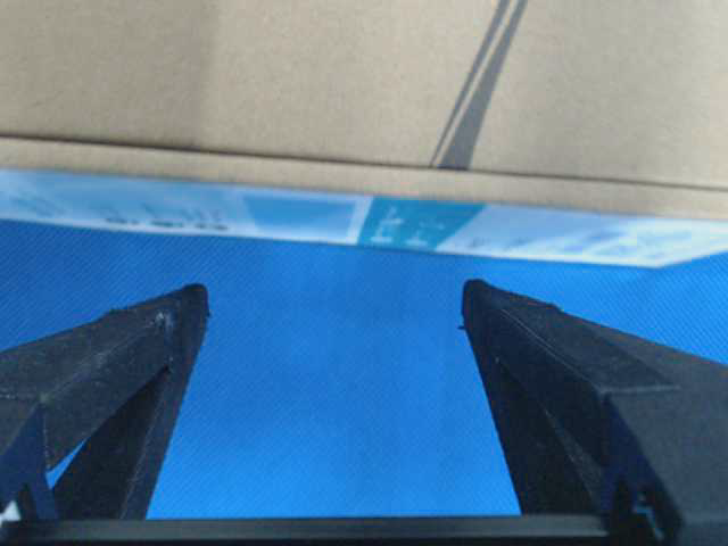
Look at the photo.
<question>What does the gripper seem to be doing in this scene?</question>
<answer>Possibly reaching towards a cardboard box</answer>
<question>Can you estimate how far the spot at column 352, row 415 is from the pale label strip near column 374, row 222?</question>
<answer>I'd say 7.1 centimeters.</answer>
<question>Find the real distance, not the image one, between the spot at column 449, row 420 and the spot at column 197, row 150.</question>
<answer>approx 12.1 centimeters</answer>
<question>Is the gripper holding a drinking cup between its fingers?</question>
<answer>No, there is nothing held between the fingers.</answer>
<question>distance camera the spot at column 449, row 420</question>
<answer>The depth is 22.9 centimeters.</answer>
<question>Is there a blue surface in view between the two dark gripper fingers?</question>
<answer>Yes, there is.</answer>
